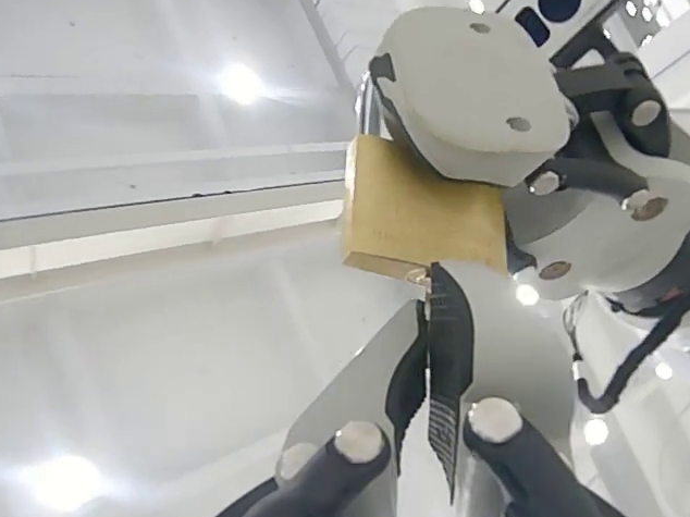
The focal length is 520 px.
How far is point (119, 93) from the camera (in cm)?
370.3
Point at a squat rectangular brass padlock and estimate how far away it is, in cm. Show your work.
Position in the image: (406, 218)
Endpoints: (344, 205), (503, 215)
Size in pixels = √((503 - 344)² + (215 - 205)²) = 159 px
Real size ≈ 4.2 cm
Depth = focal length × real size / size in pixels = 520 × 4.2 / 159 = 13.7 cm
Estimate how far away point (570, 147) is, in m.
0.155
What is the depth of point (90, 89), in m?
3.610
